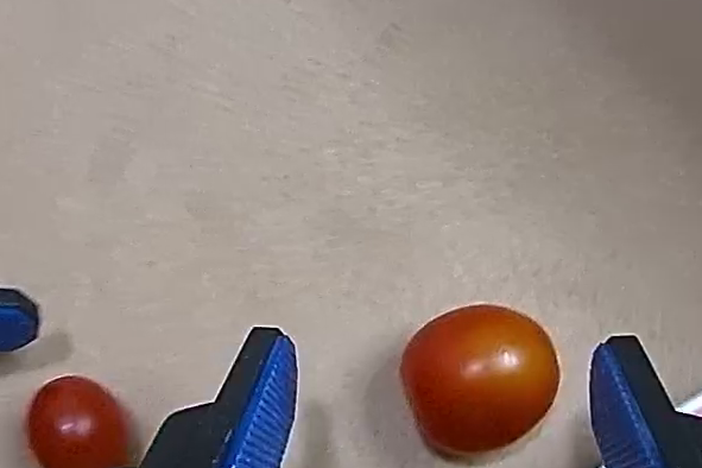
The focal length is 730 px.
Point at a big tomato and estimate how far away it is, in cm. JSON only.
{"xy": [480, 377], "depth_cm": 13.8}
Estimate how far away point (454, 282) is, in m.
0.173
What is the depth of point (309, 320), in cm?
16.6
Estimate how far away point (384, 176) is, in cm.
18.5
